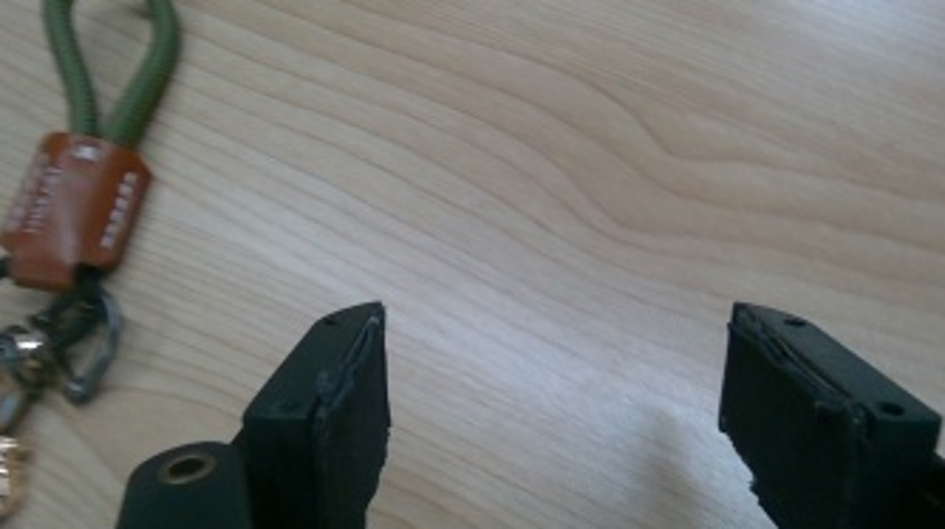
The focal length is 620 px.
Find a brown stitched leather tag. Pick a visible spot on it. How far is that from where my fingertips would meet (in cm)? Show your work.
Where the fingertips would meet: pixel (551, 346), depth ≈ 11.2 cm
Brown stitched leather tag: pixel (72, 216), depth ≈ 14.5 cm
Ahead = object depth - fingertip depth = 14.5 - 11.2 = 3.3 cm
Right of the fingertips ≈ -11.1 cm
Down from the fingertips ≈ -2.9 cm
Distance = √(ahead² + right² + down²) = √(3.3² + (-11.1)² + (-2.9)²) = 11.9 cm
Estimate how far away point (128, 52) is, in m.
0.182
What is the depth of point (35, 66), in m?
0.182
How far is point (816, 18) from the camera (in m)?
0.173
